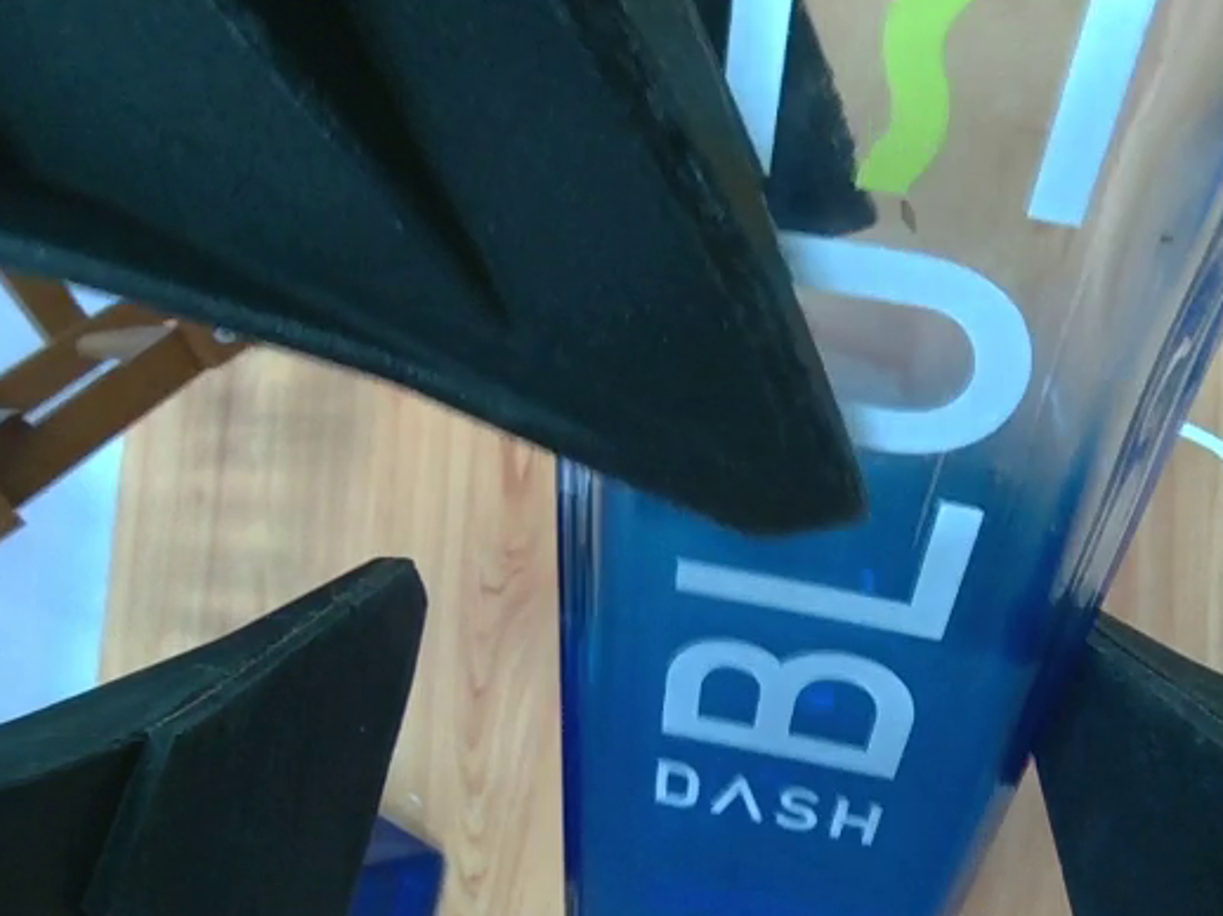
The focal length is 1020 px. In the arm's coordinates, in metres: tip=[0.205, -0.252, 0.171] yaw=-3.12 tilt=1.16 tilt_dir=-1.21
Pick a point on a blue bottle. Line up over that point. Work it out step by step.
Blue bottle: at (1073, 48)
Spot straight below the gripper: (1077, 622)
Error right in the image ~ 0.072 m
Error up in the image ~ 0.035 m
Image right, in the arm's axes = (cos(yaw), sin(yaw)) = (cos(-3.12), sin(-3.12)) = (-1.000, -0.022)
Image up, in the arm's axes = (-sin(yaw), cos(yaw)) = (0.022, -1.000)
Move = error right * image right + error up * image up = 0.072 * (-1.000, -0.022) + 0.035 * (0.022, -1.000) = (-0.071, -0.037) m
Goal = tip + move = (0.205, -0.252) + (-0.071, -0.037) = (0.134, -0.289) m
Distance to move = sqrt((-0.071)**2 + (-0.037)**2) = 0.080 m
Lined up before moving (within 0.02 m)? 0.080 >= 0.02, so no
